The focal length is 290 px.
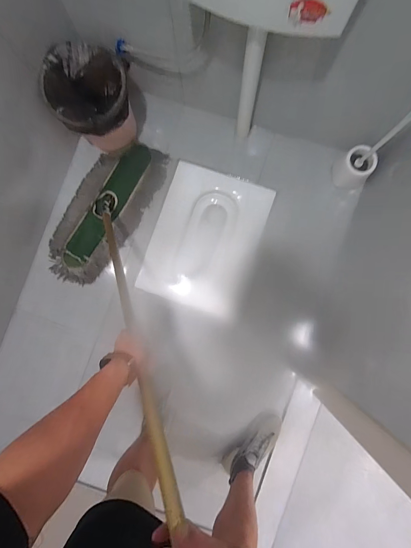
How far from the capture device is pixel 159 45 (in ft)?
3.797

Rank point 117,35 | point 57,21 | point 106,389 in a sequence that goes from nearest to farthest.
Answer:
point 106,389 < point 57,21 < point 117,35

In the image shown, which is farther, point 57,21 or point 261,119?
point 261,119

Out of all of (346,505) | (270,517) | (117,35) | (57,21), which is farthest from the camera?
(270,517)

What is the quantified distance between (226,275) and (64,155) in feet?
2.721

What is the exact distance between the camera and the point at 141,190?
3.883 feet

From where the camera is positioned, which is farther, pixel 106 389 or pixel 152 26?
pixel 152 26

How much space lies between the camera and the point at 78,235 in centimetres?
115.9

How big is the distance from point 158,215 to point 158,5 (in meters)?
0.760

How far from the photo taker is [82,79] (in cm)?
95.7

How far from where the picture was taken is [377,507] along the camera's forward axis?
1345mm

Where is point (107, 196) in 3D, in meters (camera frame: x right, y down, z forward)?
(-0.388, -0.308, 1.154)

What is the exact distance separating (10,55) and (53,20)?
204 mm

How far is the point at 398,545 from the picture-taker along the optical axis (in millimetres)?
1259

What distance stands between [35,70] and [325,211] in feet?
3.613

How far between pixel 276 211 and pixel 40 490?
120.2 cm

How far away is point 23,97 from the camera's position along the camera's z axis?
2.929 ft

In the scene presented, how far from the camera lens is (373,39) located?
0.756 meters

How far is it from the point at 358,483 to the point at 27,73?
7.039ft

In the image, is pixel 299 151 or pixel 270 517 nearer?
pixel 299 151

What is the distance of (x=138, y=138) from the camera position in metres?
1.201

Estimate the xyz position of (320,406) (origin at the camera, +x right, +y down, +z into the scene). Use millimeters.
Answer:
(650, 749, 1648)

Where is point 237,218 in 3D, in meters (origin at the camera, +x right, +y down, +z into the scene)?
(0.140, -0.242, 1.265)
